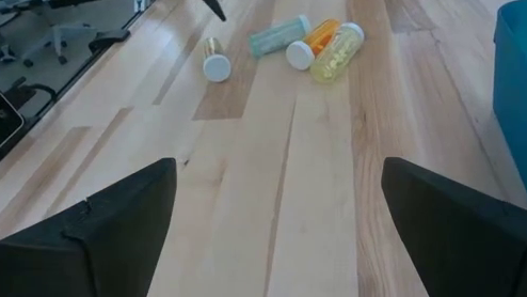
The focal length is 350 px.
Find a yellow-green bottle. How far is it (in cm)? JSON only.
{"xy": [330, 62], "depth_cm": 30.6}
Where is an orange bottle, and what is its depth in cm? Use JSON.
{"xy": [304, 49], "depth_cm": 30.9}
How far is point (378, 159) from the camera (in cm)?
22.3
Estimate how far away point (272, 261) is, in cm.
18.8
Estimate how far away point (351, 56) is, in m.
0.32
